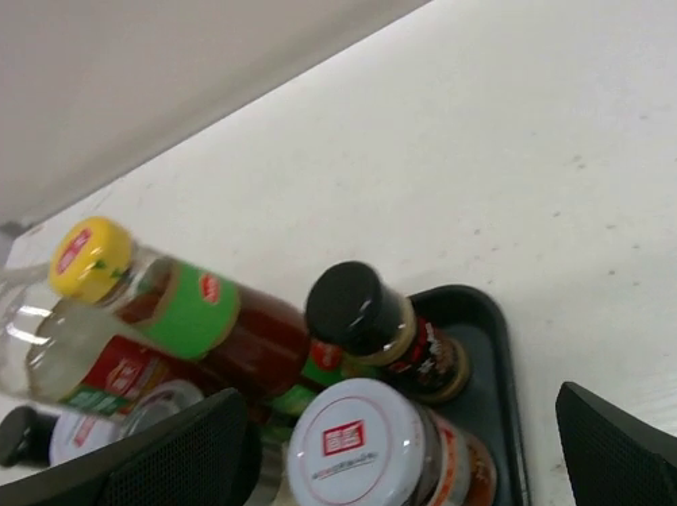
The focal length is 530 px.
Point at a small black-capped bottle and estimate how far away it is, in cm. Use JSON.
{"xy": [356, 313], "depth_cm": 23.1}
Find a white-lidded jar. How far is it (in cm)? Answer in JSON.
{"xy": [377, 462], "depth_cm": 20.7}
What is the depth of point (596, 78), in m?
0.353
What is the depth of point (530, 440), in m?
0.280
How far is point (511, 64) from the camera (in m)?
0.398
